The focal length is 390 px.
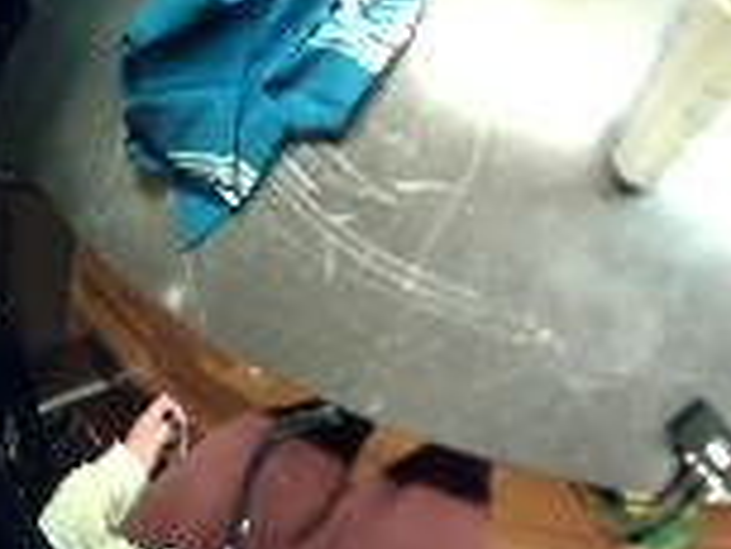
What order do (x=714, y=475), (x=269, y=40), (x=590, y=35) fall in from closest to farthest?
(x=714, y=475)
(x=590, y=35)
(x=269, y=40)

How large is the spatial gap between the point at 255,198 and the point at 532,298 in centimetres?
22.7

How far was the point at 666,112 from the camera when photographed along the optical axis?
4.84 inches

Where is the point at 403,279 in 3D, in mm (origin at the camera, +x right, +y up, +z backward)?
(25, -3, -263)

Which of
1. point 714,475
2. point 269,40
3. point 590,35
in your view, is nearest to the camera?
point 714,475

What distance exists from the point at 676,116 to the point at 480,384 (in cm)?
19.2

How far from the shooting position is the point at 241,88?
11.98 inches

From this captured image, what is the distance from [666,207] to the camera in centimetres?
19.6

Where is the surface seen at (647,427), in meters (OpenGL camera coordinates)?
(0.165, -0.103, -0.189)

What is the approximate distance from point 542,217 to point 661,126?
103mm

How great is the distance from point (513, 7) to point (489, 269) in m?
0.195

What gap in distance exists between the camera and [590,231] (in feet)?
0.708

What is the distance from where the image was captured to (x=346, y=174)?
11.11 inches

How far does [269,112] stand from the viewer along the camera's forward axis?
0.290 meters

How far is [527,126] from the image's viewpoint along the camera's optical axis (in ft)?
0.757

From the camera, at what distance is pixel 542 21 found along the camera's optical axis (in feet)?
0.735

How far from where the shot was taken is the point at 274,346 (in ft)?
0.983

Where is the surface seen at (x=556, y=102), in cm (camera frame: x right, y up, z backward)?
(11.8, 11.7, -22.3)

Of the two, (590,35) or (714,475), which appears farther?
(590,35)

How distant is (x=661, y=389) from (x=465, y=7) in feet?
1.010

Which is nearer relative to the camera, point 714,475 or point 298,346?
point 714,475

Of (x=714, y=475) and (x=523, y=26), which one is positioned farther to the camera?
(x=523, y=26)

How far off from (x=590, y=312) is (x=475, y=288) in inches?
2.96
